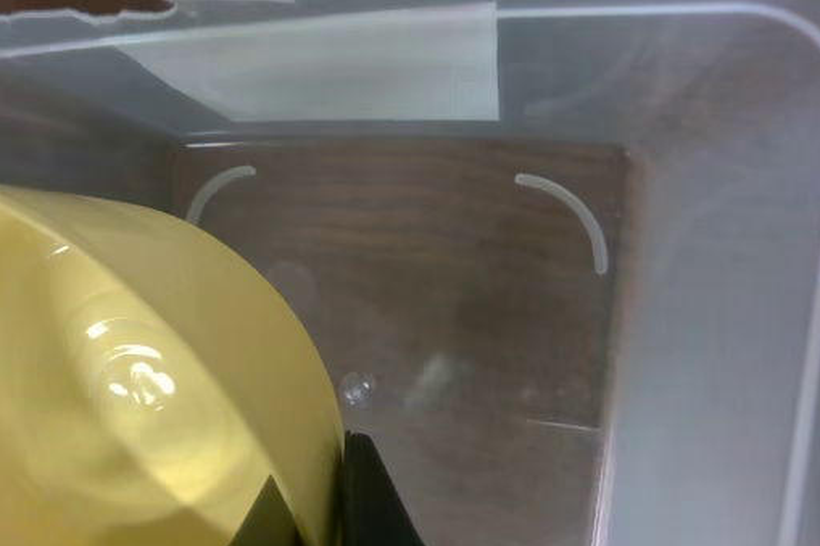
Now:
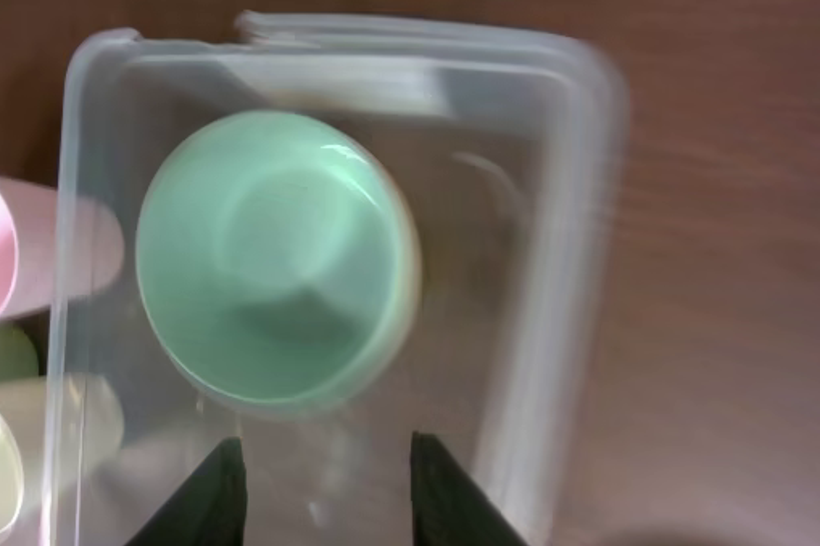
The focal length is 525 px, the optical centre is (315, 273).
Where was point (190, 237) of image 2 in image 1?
hidden
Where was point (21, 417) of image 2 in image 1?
out of view
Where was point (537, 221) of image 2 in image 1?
[650, 274]
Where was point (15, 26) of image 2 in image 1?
out of view
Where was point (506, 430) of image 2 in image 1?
out of view
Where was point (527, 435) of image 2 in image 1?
out of view
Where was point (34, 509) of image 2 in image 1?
out of view
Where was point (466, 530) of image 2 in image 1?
on the gripper
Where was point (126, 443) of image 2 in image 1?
out of view
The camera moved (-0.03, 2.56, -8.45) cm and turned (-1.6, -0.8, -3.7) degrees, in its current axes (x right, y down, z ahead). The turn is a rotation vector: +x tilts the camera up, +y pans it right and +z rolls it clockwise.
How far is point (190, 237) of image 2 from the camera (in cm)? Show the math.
Match in image 1: hidden, so can't triangulate
Depth by eye ~ 24.4 cm
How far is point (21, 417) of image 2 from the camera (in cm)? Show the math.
Match in image 1: out of view, so can't triangulate
Depth by eye ~ 26.2 cm
